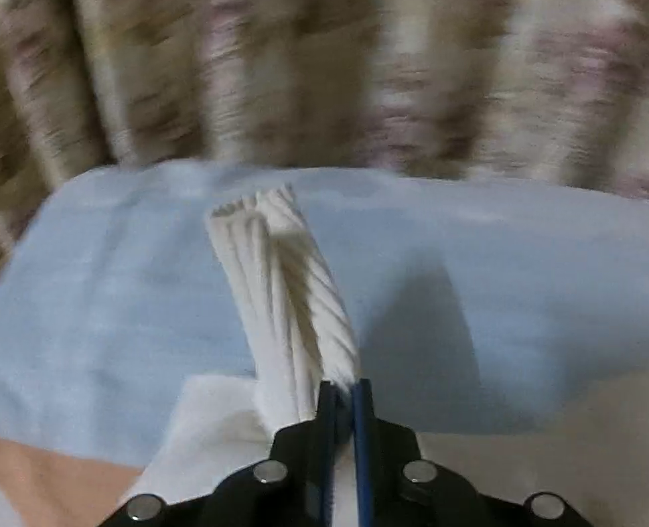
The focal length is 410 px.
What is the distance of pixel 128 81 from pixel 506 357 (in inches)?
19.65

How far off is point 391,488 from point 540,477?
0.153m

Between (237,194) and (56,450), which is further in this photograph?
(237,194)

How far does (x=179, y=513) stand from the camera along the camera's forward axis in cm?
6.7

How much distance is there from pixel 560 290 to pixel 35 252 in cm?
39.2

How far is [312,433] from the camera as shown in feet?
0.305

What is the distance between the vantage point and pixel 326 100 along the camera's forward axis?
0.550 m

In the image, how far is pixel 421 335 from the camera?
237 mm

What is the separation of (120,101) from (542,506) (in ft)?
1.800

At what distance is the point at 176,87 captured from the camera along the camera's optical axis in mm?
497

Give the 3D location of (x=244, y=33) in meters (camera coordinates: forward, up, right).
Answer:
(0.367, 0.234, -0.082)

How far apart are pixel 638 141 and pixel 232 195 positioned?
2.031 ft

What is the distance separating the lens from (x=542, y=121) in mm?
485

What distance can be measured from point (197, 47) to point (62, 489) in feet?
1.709

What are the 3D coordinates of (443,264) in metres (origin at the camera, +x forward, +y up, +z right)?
(0.275, 0.000, 0.081)

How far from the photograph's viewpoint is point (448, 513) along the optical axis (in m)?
0.062

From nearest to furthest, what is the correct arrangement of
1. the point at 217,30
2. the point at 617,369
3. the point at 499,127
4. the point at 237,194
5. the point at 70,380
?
1. the point at 70,380
2. the point at 617,369
3. the point at 237,194
4. the point at 217,30
5. the point at 499,127

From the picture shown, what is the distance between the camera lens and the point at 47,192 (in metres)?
0.596

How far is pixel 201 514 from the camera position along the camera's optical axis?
0.061 m

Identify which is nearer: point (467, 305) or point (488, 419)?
point (488, 419)

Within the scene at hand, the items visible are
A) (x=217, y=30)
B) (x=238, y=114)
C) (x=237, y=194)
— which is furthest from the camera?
(x=238, y=114)

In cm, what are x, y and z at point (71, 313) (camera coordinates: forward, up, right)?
(22.7, -3.0, -16.3)

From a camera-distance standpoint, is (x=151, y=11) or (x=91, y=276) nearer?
(x=91, y=276)
